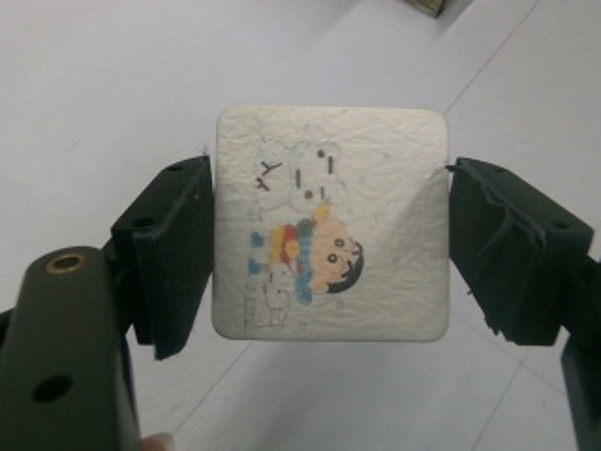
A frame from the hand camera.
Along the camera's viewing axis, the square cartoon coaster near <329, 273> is 103 mm out.
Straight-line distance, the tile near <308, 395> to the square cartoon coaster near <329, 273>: 79 mm.
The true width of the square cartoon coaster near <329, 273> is 60 mm.
